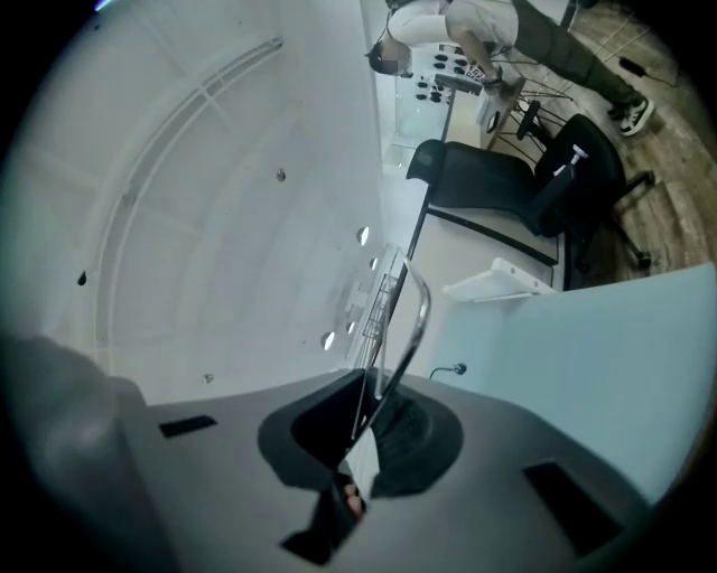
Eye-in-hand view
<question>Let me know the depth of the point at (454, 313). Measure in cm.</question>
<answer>72.6 cm.</answer>
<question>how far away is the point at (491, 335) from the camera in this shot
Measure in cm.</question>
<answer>41.8 cm.</answer>
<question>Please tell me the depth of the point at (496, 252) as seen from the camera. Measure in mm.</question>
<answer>714 mm.</answer>
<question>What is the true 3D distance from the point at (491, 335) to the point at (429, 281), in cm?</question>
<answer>39.9 cm.</answer>
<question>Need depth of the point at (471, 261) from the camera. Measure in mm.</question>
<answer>740 mm.</answer>
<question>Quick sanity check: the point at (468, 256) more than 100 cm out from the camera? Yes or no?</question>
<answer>No.</answer>
